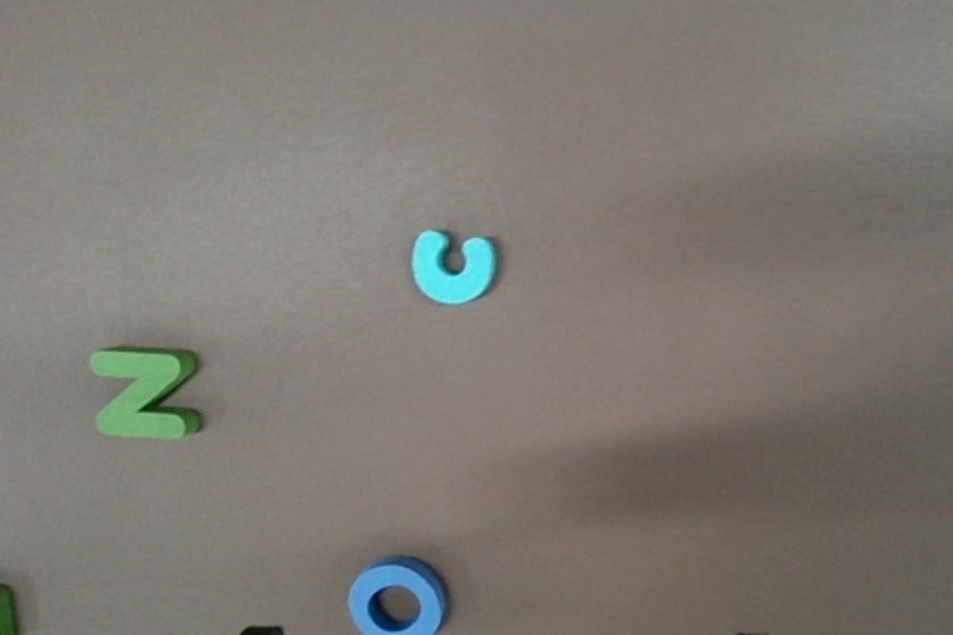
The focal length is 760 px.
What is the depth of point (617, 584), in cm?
26.1
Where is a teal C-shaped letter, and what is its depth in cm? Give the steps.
Location: (445, 286)
Edges: (411, 262), (494, 276)
Span in pixels = √((494 − 411)² + (276 − 262)²) = 84 px
Real span ≈ 2.6 cm
Distance from the camera = focal length × real span ÷ span in pixels = 760 × 2.6 ÷ 84 = 23.5 cm
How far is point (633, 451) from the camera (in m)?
0.251
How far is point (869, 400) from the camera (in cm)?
24.1
